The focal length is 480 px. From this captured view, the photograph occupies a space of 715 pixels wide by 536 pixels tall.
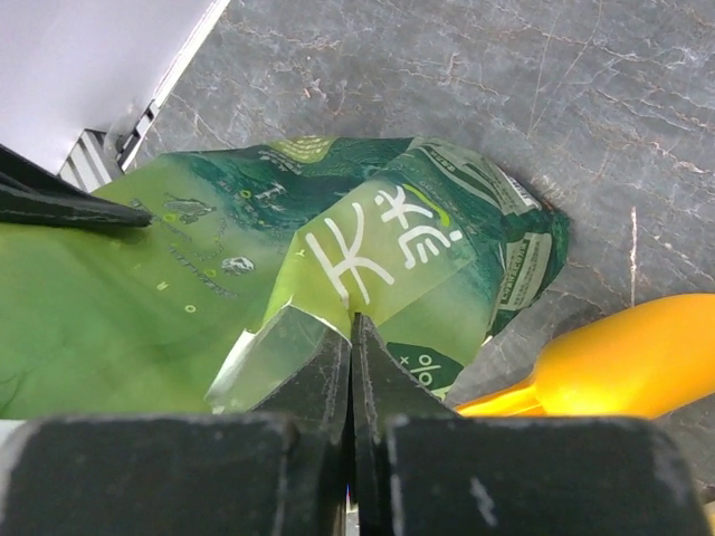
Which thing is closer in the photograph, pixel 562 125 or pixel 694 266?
pixel 694 266

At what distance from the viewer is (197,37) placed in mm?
453

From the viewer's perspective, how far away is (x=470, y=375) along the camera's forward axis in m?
0.327

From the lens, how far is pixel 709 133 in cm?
25.4

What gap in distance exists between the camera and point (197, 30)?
0.454 metres

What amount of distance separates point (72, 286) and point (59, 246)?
1.9 centimetres

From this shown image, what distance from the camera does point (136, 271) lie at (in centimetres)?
17.5

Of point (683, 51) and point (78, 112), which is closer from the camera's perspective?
point (683, 51)

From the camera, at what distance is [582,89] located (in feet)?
0.933

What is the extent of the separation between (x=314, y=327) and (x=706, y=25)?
0.271 m

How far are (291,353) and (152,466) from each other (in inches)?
4.21

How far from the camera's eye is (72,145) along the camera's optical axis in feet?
1.812

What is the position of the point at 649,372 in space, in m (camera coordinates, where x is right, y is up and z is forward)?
(0.150, -0.054, 0.245)

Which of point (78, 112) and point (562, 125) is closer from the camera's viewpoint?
point (562, 125)

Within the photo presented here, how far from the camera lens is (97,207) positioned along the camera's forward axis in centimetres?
17.9

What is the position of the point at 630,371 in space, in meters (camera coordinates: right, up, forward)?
(0.141, -0.054, 0.247)

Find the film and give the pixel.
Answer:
(378,240)

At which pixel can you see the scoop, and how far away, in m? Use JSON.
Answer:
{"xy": [646, 357], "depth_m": 0.247}

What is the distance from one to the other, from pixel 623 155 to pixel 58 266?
0.937 ft
